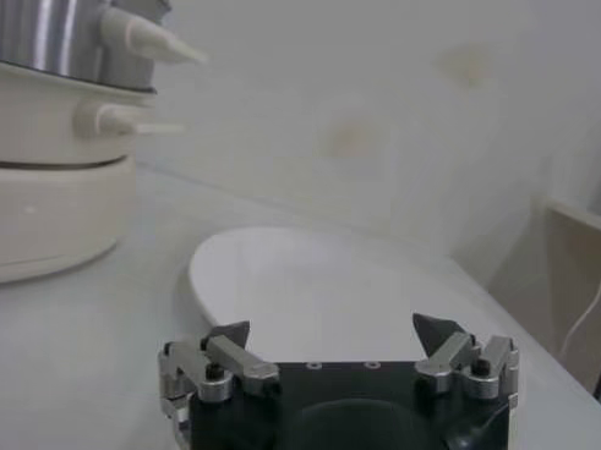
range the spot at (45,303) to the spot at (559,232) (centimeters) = 81.9
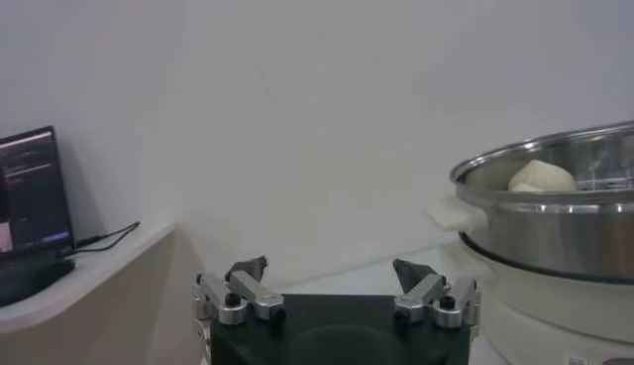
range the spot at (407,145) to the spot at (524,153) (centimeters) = 24.4
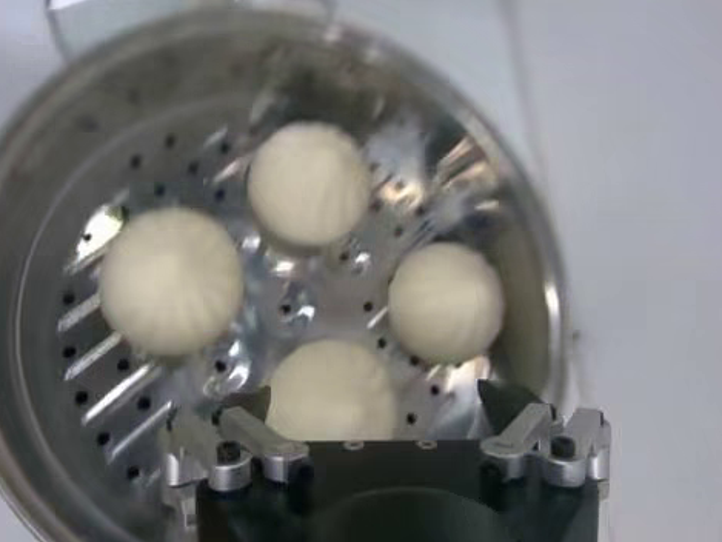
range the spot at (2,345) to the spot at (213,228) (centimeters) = 10.8
